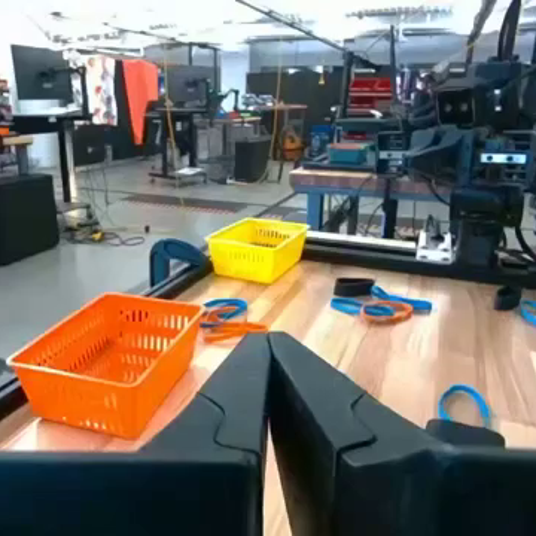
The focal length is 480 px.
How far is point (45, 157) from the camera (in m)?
4.825
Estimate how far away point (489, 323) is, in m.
0.559
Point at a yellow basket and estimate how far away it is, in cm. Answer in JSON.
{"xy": [238, 250], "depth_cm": 67.8}
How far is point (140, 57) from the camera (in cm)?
487.8
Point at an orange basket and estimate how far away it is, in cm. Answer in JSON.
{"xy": [109, 386], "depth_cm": 35.0}
